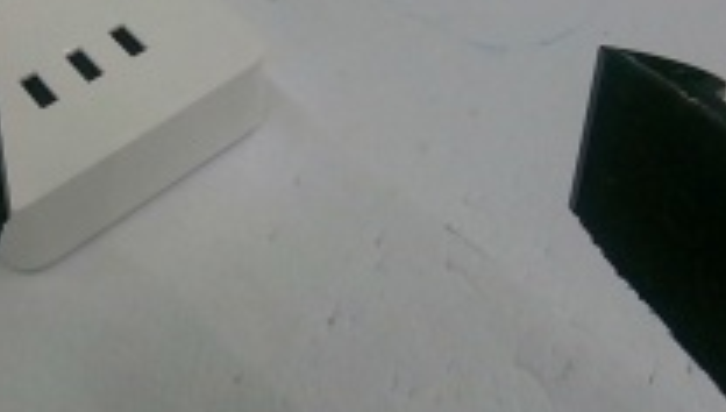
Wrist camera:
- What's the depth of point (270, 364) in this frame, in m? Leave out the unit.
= 0.186
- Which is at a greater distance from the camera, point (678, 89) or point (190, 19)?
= point (190, 19)
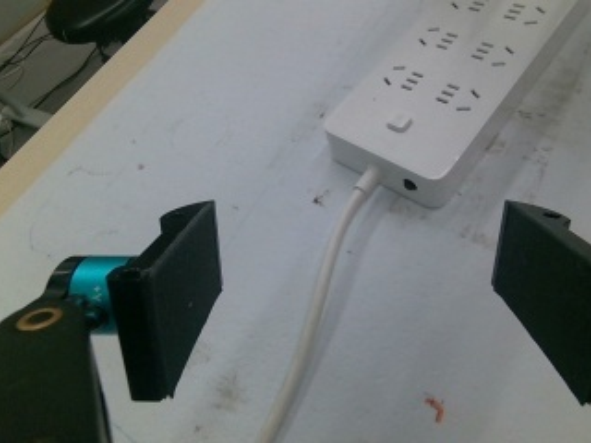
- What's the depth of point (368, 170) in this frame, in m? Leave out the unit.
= 0.239
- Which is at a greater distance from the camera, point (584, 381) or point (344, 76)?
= point (344, 76)
